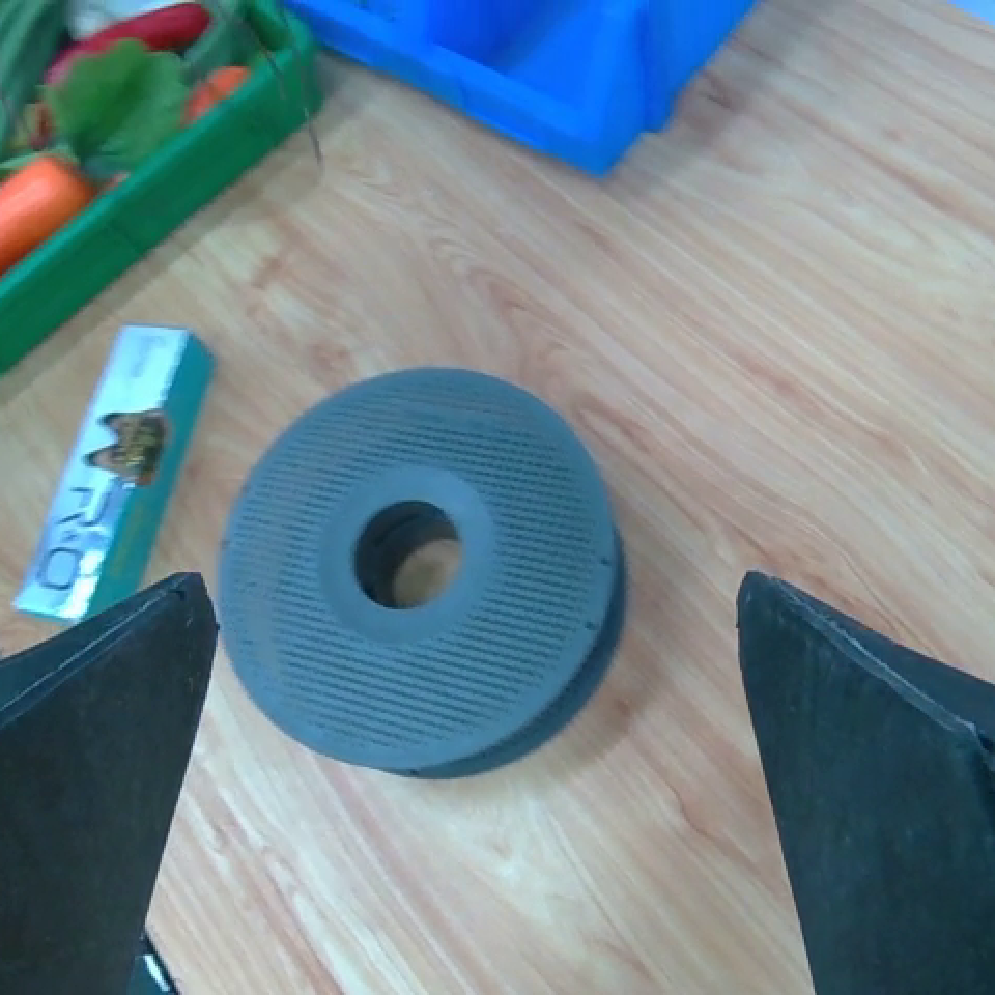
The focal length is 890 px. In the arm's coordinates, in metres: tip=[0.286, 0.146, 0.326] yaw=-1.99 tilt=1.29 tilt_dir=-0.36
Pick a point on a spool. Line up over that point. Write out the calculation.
Spool: pixel (473, 477)
Going straight down, the gripper lands at: (598, 783)
Error right in the image: about -0.047 m
Error up in the image: about 0.137 m
Image right, in the arm's axes = (cos(yaw), sin(yaw)) = (cos(-1.99), sin(-1.99)) = (-0.407, -0.913)
Image up, in the arm's axes = (-sin(yaw), cos(yaw)) = (0.913, -0.407)
Move = error right * image right + error up * image up = -0.047 * (-0.407, -0.913) + 0.137 * (0.913, -0.407) = (0.144, -0.013) m
New position = tip + move = (0.286, 0.146) + (0.144, -0.013) = (0.430, 0.133) m
Length of the move = sqrt(0.144^2 + (-0.013)^2) = 0.145 m
Already lined up (within 0.02 m)? 0.145 >= 0.02, so no
